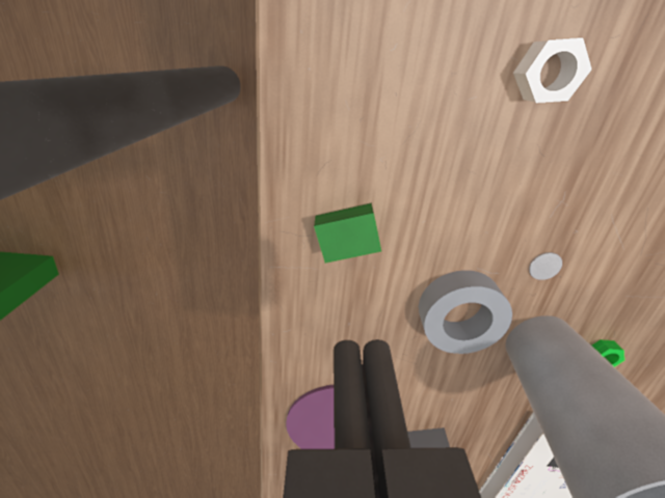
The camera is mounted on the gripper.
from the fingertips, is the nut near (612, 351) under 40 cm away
yes

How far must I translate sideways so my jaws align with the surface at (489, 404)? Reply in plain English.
Measured sideways from the fingers, the position of the surface at (489, 404) is 12.2 cm right.

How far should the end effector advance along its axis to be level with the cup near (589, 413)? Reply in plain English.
The axial distance from the jaws to the cup near (589, 413) is 2.5 cm.

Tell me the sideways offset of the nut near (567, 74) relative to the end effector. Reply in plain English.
The off-center distance of the nut near (567, 74) from the gripper centerline is 10.3 cm right.

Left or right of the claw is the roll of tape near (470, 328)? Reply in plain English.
Relative to the end effector, the roll of tape near (470, 328) falls on the right.

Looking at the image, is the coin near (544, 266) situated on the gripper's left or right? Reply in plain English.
With respect to the fingers, the coin near (544, 266) is located on the right.

